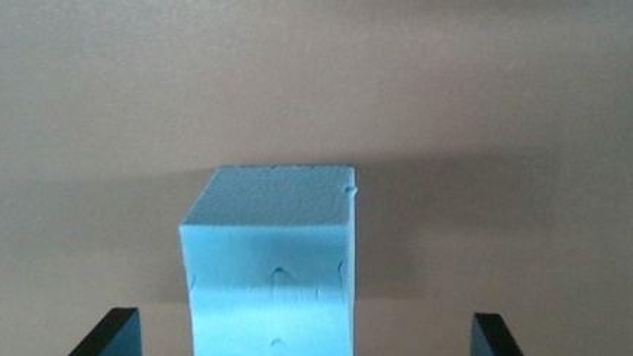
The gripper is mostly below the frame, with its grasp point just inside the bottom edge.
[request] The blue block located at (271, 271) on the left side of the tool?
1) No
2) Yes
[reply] 2
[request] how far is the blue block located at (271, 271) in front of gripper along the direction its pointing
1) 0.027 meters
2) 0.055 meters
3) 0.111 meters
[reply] 1
